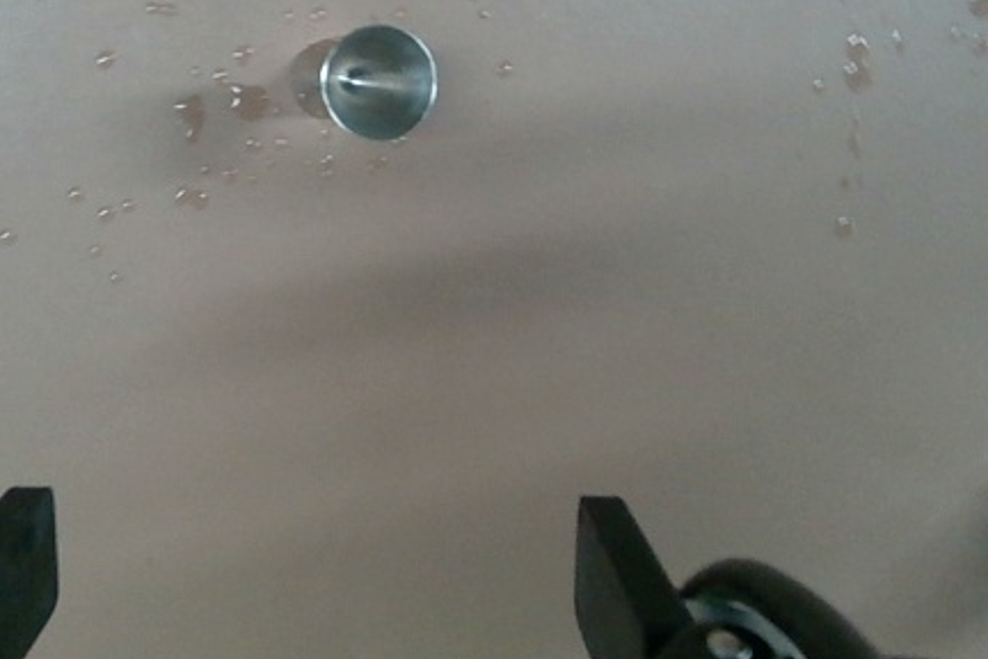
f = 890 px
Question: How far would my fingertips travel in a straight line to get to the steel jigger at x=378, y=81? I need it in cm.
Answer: Looks like 22.9 cm.

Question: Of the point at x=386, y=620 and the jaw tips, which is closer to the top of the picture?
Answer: The jaw tips are closer to the top edge than the point at x=386, y=620.

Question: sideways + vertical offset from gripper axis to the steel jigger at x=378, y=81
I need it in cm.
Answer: It's 1.2 cm to the right and 9.5 cm up.

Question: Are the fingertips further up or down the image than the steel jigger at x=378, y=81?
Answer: The fingertips are further down in the image.

